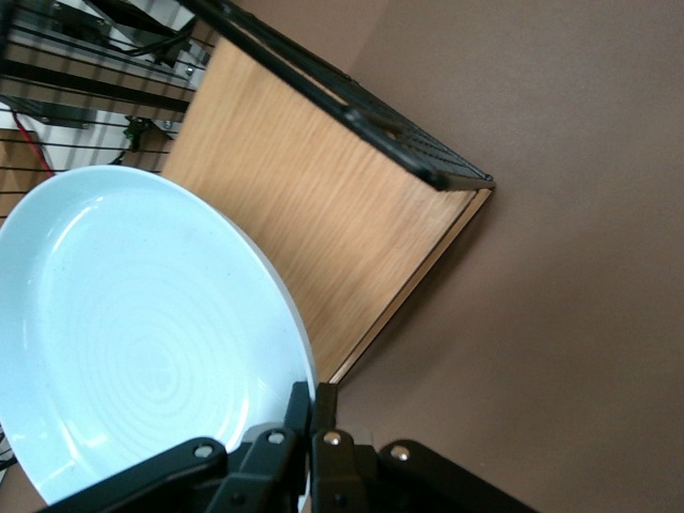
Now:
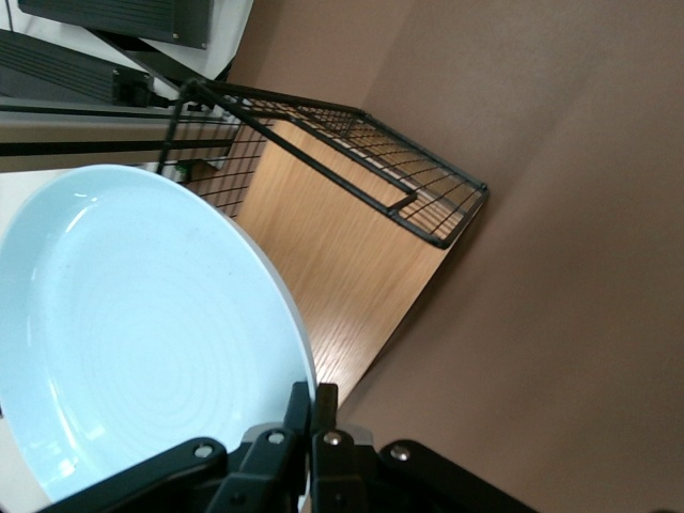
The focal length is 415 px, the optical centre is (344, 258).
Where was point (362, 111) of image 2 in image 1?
[348, 76]
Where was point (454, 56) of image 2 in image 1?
[465, 15]
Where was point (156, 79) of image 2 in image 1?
[113, 29]
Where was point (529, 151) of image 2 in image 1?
[548, 138]
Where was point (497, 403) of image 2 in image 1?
[483, 452]
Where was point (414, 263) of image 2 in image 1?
[391, 250]
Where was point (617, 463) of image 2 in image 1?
out of view
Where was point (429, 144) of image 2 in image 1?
[425, 123]
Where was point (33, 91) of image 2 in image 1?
out of view
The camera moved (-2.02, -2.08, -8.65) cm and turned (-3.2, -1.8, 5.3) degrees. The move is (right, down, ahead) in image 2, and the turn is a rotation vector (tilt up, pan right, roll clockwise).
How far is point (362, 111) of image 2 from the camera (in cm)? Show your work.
In image 1: (348, 76)
Lens distortion: small
With the camera's turn undone = (348, 76) rotated by (3.2, 1.8, -5.3) degrees = (343, 47)
Disparity in y = 47 - 111 = -64 px
Pixels from centre = 47 - 258 = -211 px
Depth = (focal length * move down - pixels from centre * move ahead) / disparity = (415 * (-2.08) - (-211) * (-8.65)) / (-64) = (-863.2 - 1825.15) / (-64) = -2688.35 / (-64) = 42.0 cm
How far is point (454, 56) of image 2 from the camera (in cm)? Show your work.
In image 1: (465, 15)
Lens distortion: small
With the camera's turn undone = (465, 15) rotated by (3.2, 1.8, -5.3) degrees = (459, -31)
Disparity in y = -31 - 56 = -87 px
Pixels from centre = -31 - 258 = -289 px
Depth = (focal length * move down - pixels from centre * move ahead) / disparity = (415 * (-2.08) - (-289) * (-8.65)) / (-87) = (-863.2 - 2499.85) / (-87) = -3363.05 / (-87) = 38.7 cm
